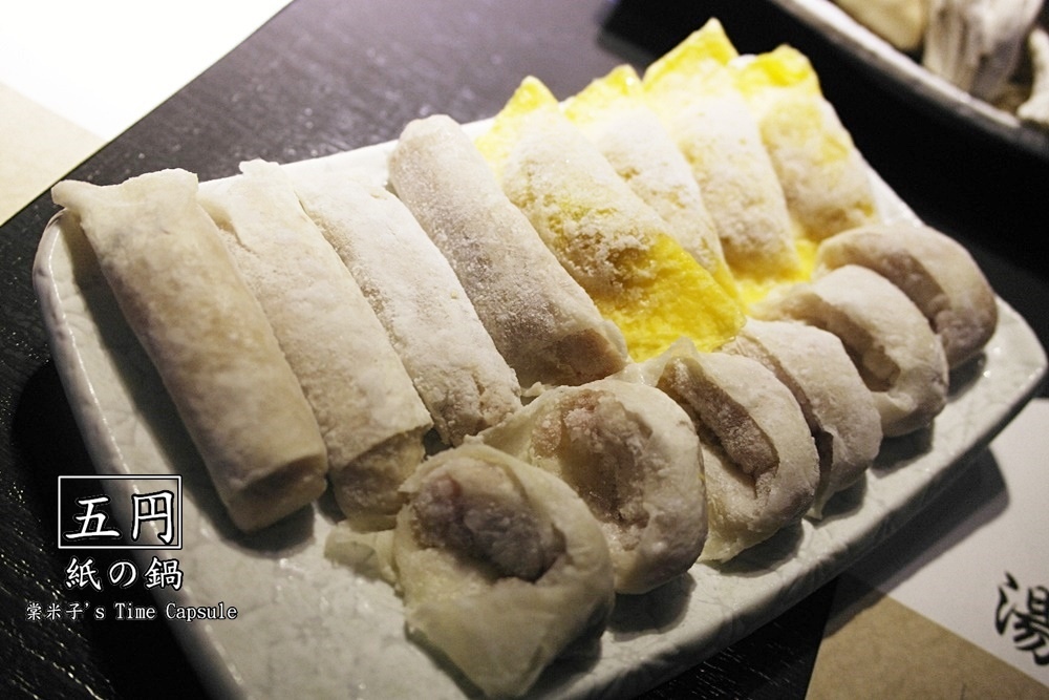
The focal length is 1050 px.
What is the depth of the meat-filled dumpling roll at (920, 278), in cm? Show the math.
Edge pixels: (829, 238), (979, 353)
True size ≈ 5.4 cm
Size in the image = sqrt((979 - 829)^2 + (353 - 238)^2) = 189 px
Depth = focal length * true size / size in the image = 1050 * 5.4 / 189 = 30.0 cm
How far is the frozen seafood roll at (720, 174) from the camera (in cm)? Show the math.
Edge pixels: (688, 36), (772, 286)
True size ≈ 7.8 cm
Size in the image = sqrt((772 - 688)^2 + (286 - 36)^2) = 264 px
Depth = focal length * true size / size in the image = 1050 * 7.8 / 264 = 31.0 cm
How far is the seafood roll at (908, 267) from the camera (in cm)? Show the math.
Edge pixels: (832, 236), (981, 350)
True size ≈ 5.4 cm
Size in the image = sqrt((981 - 832)^2 + (350 - 236)^2) = 188 px
Depth = focal length * true size / size in the image = 1050 * 5.4 / 188 = 30.2 cm
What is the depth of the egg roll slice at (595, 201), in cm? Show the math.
Edge pixels: (498, 113), (711, 351)
True size ≈ 8.5 cm
Size in the image = sqrt((711 - 498)^2 + (351 - 113)^2) = 319 px
Depth = focal length * true size / size in the image = 1050 * 8.5 / 319 = 28.0 cm
